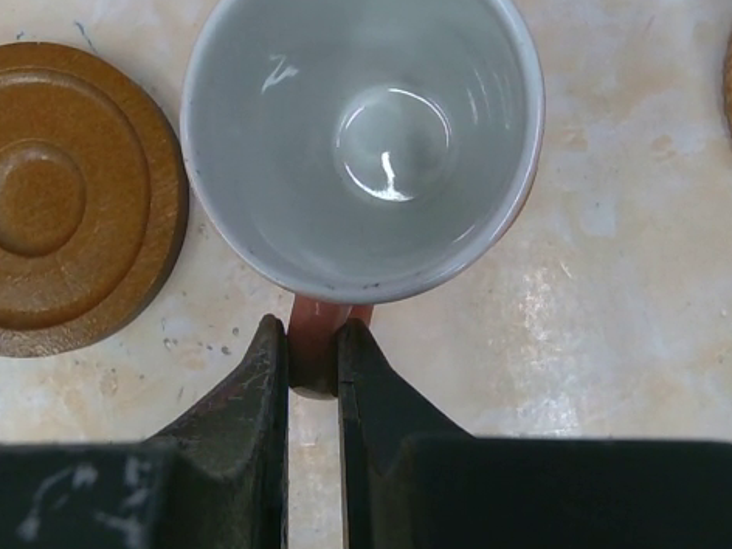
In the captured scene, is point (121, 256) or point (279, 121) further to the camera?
point (121, 256)

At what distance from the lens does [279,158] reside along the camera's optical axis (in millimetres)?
127

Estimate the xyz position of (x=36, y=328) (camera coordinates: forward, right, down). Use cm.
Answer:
(20.3, -11.3, 1.8)

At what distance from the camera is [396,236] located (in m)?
0.129

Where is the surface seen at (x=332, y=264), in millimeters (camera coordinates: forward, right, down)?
(122, -7, -2)

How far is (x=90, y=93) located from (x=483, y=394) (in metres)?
0.167

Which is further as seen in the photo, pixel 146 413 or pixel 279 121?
pixel 146 413

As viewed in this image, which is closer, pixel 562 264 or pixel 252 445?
pixel 252 445

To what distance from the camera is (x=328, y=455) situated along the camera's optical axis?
207mm

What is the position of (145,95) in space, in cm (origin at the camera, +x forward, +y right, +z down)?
(20.1, -7.5, -6.1)

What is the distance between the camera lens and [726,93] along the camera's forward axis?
7.73 inches

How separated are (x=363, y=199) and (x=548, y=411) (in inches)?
4.34

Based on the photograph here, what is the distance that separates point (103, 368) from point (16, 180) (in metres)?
0.073

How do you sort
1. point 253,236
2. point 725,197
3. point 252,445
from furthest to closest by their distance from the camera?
point 725,197 → point 253,236 → point 252,445

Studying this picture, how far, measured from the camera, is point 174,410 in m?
0.211

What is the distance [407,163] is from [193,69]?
0.163 feet

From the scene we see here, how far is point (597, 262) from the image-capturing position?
0.202 m

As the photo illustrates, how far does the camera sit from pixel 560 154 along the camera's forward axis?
20.2cm

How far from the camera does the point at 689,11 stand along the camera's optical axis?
200 mm

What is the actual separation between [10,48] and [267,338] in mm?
155

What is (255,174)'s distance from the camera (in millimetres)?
123

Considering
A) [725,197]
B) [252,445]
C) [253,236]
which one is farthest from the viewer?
[725,197]
